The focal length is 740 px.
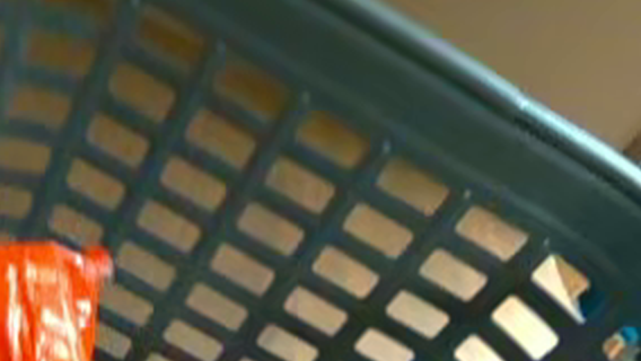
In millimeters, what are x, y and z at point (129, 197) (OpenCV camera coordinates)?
(-77, 7, 288)

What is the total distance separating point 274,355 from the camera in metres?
0.321

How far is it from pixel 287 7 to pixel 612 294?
0.488ft

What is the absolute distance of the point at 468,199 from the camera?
10.63 inches

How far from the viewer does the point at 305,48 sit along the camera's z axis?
0.869ft

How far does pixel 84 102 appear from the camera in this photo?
265 mm

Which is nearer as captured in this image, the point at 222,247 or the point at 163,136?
the point at 163,136

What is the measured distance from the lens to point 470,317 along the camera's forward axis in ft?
0.950

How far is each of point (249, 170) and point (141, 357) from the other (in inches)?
4.24

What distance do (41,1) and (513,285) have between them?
19.3cm

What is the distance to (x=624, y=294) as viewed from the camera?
25.9 centimetres

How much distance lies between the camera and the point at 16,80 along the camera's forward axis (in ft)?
0.843

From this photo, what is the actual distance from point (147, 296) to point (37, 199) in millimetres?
63

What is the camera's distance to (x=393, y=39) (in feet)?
0.863

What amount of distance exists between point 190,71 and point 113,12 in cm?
3.5

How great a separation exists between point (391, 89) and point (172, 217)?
104 millimetres

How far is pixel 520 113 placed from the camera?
0.257 m

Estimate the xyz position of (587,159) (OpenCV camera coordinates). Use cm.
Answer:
(8.7, -0.7, 25.6)

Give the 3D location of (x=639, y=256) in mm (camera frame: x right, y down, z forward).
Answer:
(105, 26, 257)
